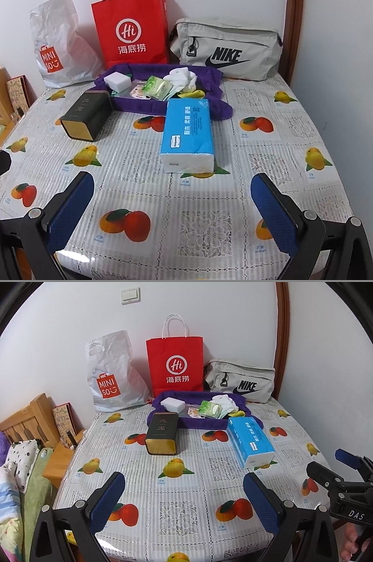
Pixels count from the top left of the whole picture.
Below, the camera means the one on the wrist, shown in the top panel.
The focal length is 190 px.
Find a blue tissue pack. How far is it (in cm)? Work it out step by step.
Position in the image: (188, 133)
Edges: (163, 136), (212, 135)
Span in pixels = √((212 − 163)² + (136 − 135)²) = 49 px
Actual span ≈ 8.6 cm
Depth = focal length × actual span ÷ span in pixels = 190 × 8.6 ÷ 49 = 33.3 cm
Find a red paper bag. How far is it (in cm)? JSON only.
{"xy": [132, 29], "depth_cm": 55.0}
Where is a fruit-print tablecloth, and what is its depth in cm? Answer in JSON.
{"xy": [199, 187], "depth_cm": 30.3}
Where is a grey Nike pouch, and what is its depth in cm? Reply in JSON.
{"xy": [227, 51], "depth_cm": 53.3}
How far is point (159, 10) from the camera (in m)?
0.52
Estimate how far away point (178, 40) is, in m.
0.60
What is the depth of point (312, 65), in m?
0.54
